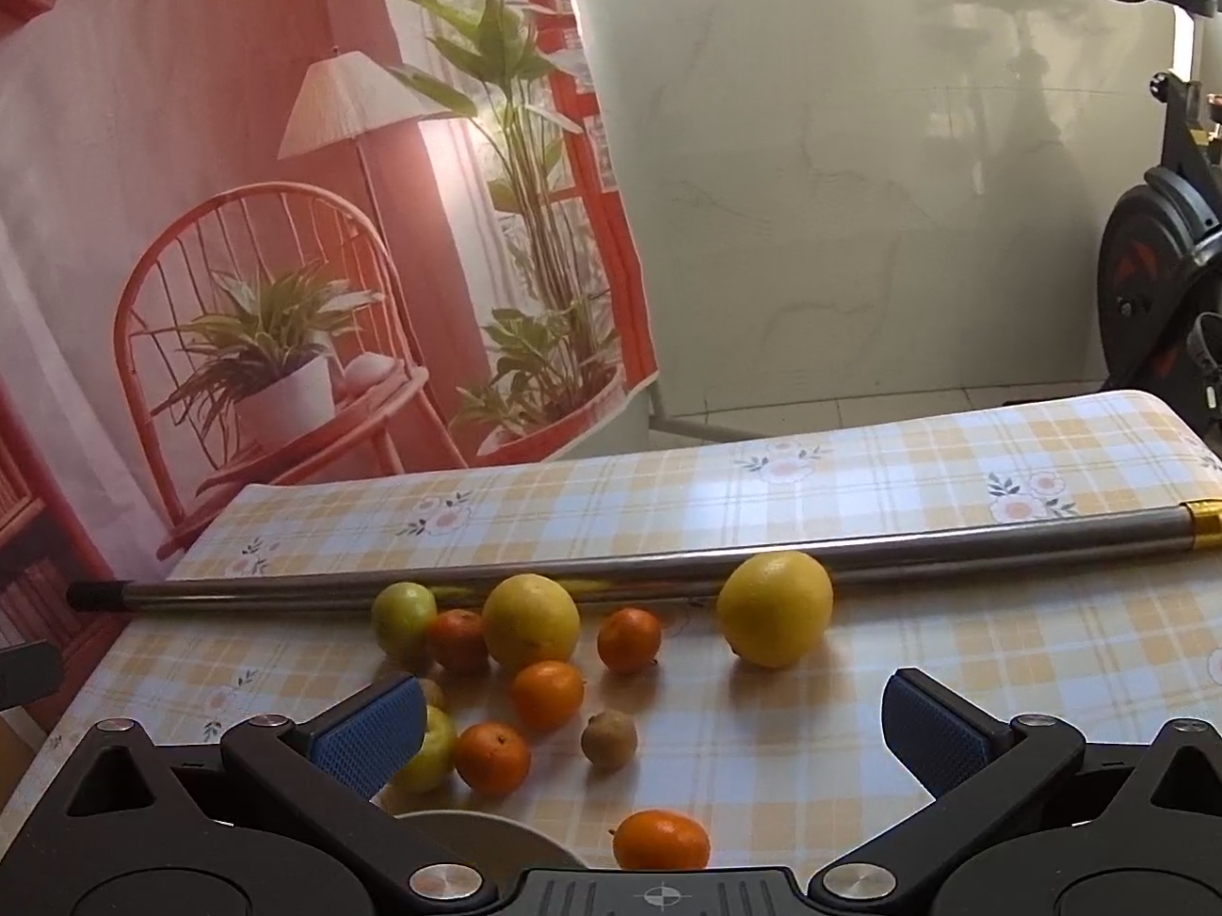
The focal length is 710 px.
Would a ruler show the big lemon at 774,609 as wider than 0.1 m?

no

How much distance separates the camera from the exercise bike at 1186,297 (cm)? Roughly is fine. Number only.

82

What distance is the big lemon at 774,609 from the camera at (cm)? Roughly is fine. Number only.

34

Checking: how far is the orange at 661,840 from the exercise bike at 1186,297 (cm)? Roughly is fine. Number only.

110

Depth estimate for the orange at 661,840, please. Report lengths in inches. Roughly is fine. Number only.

10

